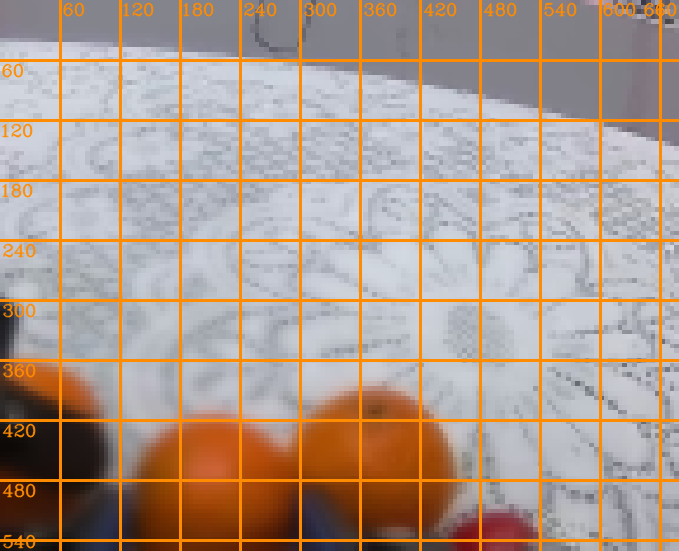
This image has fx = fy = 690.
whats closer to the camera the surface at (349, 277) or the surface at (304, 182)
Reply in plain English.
That would be the surface at (349, 277).
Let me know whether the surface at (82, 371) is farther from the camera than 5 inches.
Yes
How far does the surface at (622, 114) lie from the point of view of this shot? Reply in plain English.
Around 62.1 inches.
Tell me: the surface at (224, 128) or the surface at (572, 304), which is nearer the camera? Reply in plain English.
That's the surface at (572, 304).
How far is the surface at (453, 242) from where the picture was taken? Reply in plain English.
The surface at (453, 242) sits about 12.3 inches away.
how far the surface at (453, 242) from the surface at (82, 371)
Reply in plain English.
Just about 6.7 inches.
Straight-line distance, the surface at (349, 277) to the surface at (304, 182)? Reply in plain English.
It comes to 3.2 inches.
